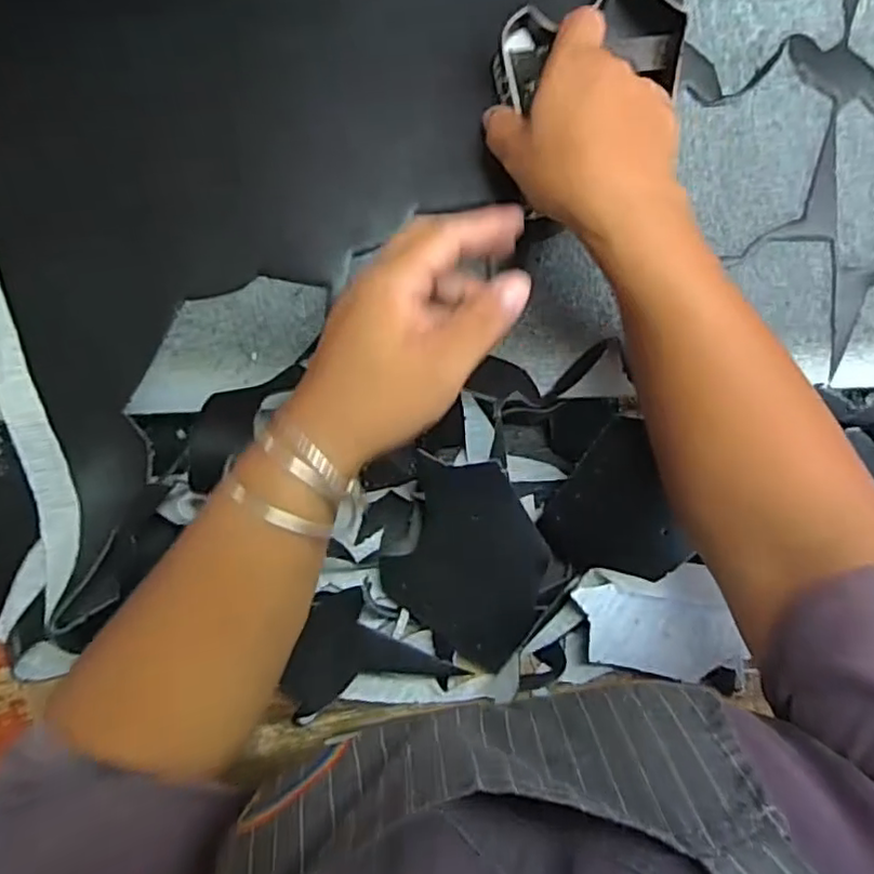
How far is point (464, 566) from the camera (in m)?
0.426
